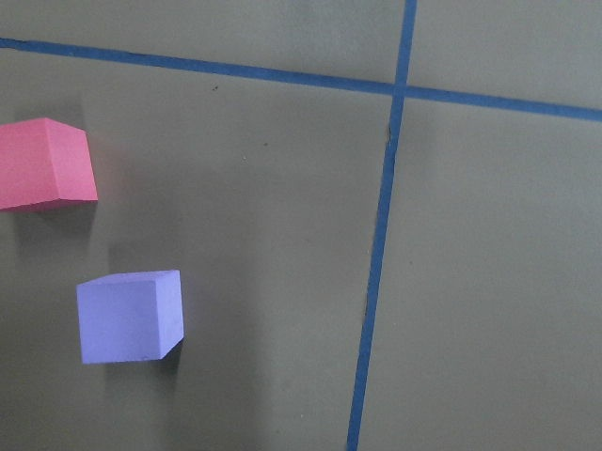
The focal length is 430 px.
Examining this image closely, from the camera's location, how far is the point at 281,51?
0.38 meters

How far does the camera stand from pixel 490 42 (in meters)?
0.37

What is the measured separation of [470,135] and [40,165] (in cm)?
34.6

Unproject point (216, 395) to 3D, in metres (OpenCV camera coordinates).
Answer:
(-0.076, 0.152, 0.385)

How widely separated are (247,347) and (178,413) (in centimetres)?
8.6

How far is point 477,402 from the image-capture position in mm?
384

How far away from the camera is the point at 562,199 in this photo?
37.8 centimetres

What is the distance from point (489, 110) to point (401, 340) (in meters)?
0.21

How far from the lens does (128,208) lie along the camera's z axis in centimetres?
38.2

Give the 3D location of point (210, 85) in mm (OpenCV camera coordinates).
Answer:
(-80, -120, 377)

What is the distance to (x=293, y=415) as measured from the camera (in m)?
0.39

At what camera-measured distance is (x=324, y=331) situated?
383 millimetres

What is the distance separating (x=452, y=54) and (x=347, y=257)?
0.651 ft

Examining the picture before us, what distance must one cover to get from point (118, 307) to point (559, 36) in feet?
1.40

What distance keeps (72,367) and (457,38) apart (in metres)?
0.44

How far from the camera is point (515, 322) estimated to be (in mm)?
381

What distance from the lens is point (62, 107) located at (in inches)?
14.96

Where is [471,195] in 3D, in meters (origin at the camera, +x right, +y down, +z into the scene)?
(0.147, -0.025, 0.378)
